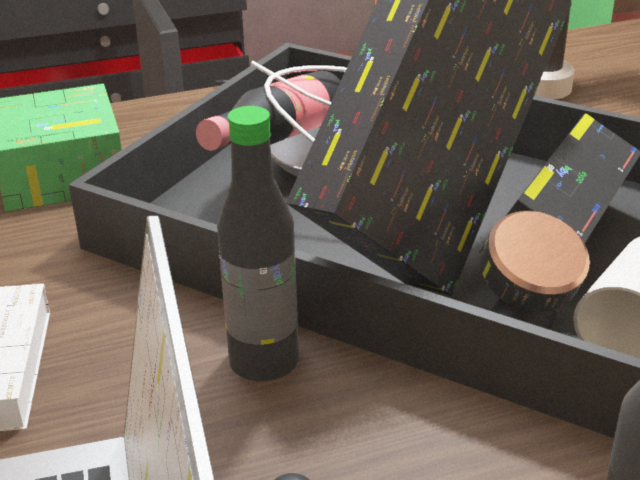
[INFO] the point at x=324, y=239 range from camera: 985 millimeters
[INFO] distance between the bottle located at x=286, y=100 and the can located at x=534, y=261: 339 millimeters
[INFO] camera range to the bottle located at x=286, y=100: 1006 millimeters
[INFO] estimated depth of the can located at x=534, y=261: 793 millimeters
[INFO] camera proximity the point at x=623, y=104 vs the point at x=238, y=199: The point at x=238, y=199
[INFO] distance the point at x=238, y=199 to the box located at x=426, y=130: 184 millimeters
